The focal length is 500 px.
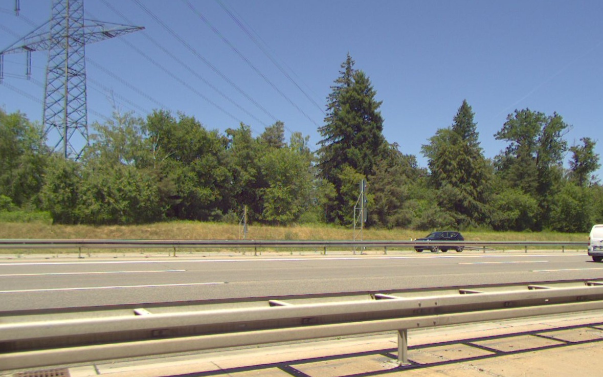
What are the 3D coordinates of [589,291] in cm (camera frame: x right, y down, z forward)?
(379, 130, 654)

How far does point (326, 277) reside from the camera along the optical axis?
13.2 m

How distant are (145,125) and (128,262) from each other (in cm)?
5983

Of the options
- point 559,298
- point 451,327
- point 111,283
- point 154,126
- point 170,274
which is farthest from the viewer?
point 154,126

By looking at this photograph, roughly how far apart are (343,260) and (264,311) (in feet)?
50.1

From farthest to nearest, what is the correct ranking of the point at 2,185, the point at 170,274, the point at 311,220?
the point at 311,220 → the point at 2,185 → the point at 170,274

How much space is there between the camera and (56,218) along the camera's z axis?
52.2m

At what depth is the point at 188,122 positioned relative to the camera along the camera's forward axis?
69099 mm

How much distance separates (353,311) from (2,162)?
2494 inches

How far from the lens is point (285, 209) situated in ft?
221

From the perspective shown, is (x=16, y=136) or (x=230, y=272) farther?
(x=16, y=136)

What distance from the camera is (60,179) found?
51540 mm

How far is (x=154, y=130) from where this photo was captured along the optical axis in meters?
68.4

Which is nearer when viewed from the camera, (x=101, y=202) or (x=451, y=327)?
(x=451, y=327)

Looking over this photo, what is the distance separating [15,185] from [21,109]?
31.3 ft

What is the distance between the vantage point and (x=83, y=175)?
177ft

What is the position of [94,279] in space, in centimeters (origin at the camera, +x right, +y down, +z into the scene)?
(-498, 210, 1198)

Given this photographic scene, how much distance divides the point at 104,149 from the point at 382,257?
49.7 metres

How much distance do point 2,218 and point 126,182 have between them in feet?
40.3

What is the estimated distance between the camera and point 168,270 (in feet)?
47.5

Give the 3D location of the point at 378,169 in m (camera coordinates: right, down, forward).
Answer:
(12.08, -2.87, 78.96)

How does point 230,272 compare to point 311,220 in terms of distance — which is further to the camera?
point 311,220

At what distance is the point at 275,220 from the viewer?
228 ft
